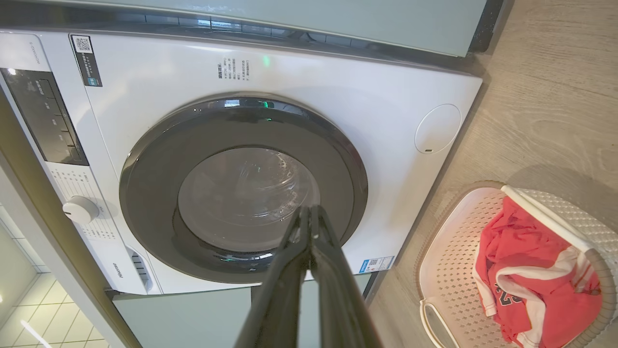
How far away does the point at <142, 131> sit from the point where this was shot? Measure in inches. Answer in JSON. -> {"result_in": 15.5}
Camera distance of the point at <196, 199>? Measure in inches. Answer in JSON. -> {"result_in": 20.7}
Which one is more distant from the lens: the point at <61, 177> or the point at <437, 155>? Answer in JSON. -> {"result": "point at <437, 155>"}
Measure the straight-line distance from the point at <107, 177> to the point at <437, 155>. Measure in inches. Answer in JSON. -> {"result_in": 26.6}
